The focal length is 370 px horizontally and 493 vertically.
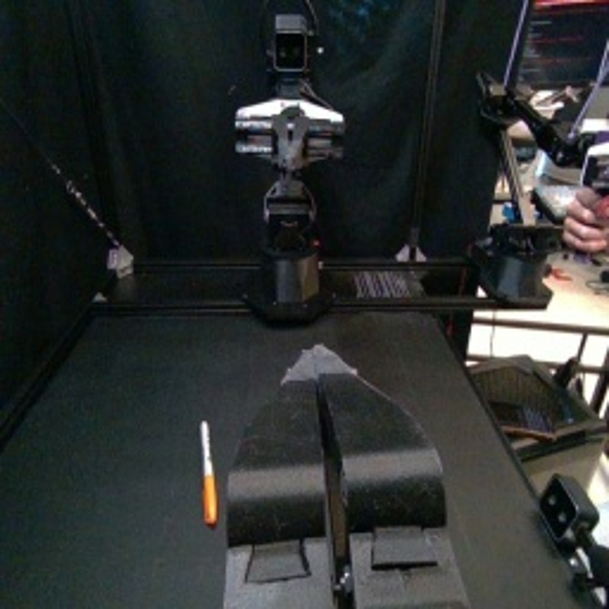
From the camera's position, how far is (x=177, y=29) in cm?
81.7

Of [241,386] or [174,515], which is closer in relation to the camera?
[174,515]

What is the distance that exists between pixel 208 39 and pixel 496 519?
0.871 meters

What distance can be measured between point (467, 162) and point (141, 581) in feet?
2.995

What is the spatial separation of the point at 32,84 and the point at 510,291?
1.006 meters

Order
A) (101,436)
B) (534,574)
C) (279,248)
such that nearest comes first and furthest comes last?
(534,574)
(101,436)
(279,248)

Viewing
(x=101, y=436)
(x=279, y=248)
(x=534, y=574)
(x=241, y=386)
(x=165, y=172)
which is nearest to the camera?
(x=534, y=574)

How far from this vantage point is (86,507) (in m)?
0.461

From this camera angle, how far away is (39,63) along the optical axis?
0.671m

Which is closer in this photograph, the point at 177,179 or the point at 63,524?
the point at 63,524

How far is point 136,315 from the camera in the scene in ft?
2.571

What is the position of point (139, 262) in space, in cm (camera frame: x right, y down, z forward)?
(-41.8, -8.7, 94.2)

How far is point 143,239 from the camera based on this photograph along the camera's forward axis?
98.0cm

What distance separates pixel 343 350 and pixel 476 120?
1.772 ft

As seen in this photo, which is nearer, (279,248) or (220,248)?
(279,248)

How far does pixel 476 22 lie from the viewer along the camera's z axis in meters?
0.807

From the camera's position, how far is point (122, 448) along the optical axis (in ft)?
1.742

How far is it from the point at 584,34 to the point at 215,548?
1.918m

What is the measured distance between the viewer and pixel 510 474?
0.519m

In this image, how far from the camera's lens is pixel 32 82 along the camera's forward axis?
652 mm

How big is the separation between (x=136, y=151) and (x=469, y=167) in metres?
0.819

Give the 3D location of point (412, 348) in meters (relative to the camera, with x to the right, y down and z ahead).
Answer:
(0.214, 0.058, 0.730)

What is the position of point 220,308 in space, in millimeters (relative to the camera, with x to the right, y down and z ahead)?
(-180, -1, 803)
